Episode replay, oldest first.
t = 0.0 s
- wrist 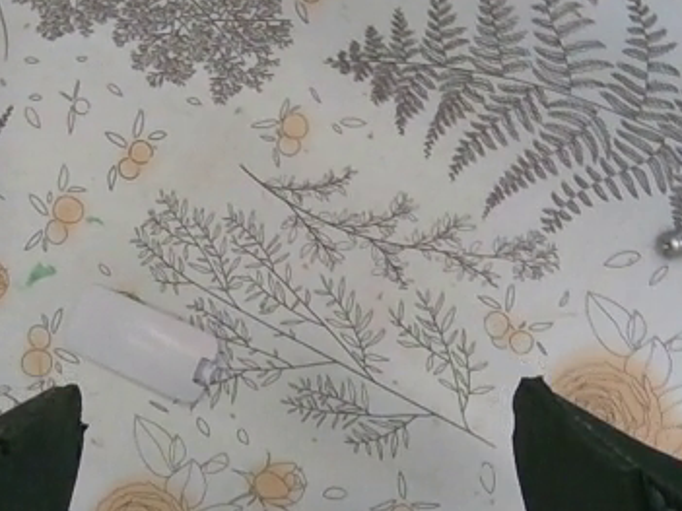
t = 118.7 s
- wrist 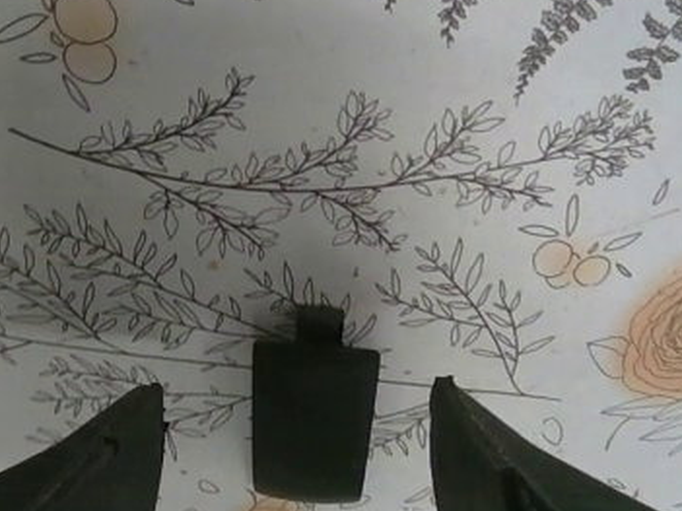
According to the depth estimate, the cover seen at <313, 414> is 170mm from the camera.
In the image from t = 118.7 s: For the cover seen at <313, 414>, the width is 27mm.
